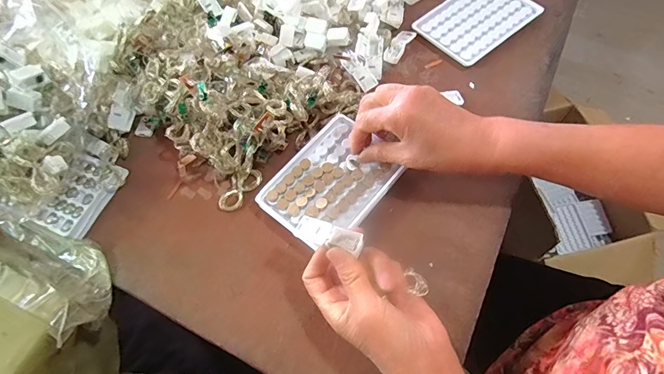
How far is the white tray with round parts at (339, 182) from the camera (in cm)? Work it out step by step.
Opposite edges: (353, 121), (268, 214)
True size ≈ 12.4 cm
Size in the image = √((353 - 268)² + (214 - 121)²) = 126 px
Focal length ≈ 380 px
Depth = focal length · true size / size in the image = 380 · 12.4 / 126 = 37.4 cm
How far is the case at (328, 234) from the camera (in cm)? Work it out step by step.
Opposite edges: (295, 228), (362, 249)
True size ≈ 5.6 cm
Size in the image = √((362 - 295)² + (249 - 228)²) = 70 px
Depth = focal length · true size / size in the image = 380 · 5.6 / 70 = 30.4 cm
